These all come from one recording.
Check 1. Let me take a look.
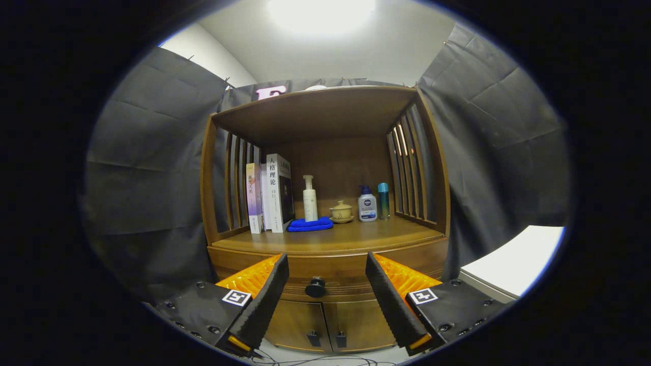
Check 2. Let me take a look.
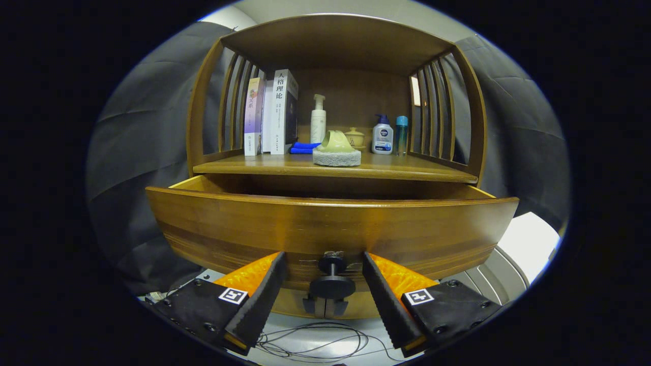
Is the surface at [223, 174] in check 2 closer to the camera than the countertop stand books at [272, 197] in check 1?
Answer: yep
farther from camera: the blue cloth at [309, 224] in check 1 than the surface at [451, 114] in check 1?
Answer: nope
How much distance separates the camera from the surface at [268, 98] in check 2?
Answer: 13 inches
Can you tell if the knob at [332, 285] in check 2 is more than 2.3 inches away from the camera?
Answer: yep
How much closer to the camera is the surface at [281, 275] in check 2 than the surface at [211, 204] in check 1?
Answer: 8 inches
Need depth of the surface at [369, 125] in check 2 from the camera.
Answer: 20 inches
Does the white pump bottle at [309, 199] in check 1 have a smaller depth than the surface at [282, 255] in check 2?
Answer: nope
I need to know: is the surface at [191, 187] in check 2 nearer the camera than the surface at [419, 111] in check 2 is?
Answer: yep
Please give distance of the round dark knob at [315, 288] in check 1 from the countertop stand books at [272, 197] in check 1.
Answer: 13 inches
